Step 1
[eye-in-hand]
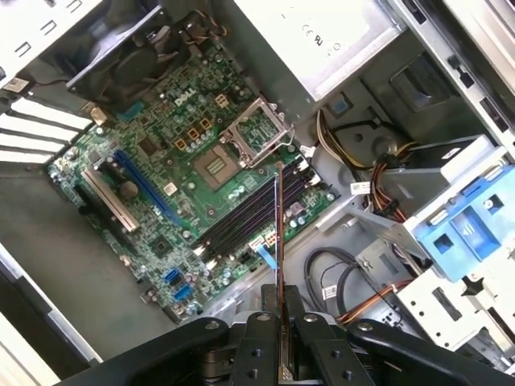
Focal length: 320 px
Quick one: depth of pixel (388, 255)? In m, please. About 0.330 m
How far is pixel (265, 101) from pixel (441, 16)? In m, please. About 0.176 m
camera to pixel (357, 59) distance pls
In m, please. About 0.220 m
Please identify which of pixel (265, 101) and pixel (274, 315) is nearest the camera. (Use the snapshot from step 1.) Pixel (274, 315)
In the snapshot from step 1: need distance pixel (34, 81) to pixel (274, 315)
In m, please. About 0.238 m
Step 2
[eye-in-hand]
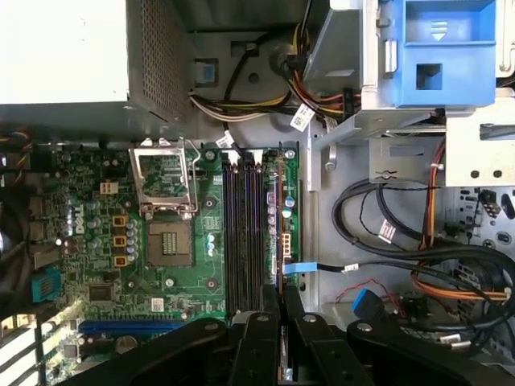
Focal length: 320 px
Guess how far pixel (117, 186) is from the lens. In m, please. About 0.289 m
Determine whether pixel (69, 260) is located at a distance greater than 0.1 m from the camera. Yep
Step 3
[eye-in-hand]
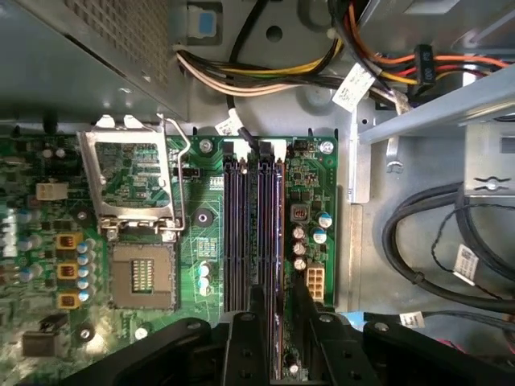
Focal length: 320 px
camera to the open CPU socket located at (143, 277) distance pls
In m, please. About 0.195 m
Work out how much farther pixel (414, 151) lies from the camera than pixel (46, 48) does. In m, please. About 0.120 m
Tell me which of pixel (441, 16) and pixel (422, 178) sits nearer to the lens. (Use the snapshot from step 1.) Pixel (441, 16)
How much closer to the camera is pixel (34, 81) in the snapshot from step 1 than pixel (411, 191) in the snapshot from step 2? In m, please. 0.068 m
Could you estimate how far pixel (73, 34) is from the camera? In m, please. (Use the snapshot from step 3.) About 0.078 m
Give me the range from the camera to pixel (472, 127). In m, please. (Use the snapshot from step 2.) About 0.141 m
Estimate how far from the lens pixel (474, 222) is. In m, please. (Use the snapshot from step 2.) About 0.270 m
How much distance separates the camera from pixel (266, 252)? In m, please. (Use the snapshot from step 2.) About 0.286 m
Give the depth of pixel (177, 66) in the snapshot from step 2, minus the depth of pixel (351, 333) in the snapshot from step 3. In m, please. 0.128 m
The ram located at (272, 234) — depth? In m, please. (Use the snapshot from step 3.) About 0.180 m
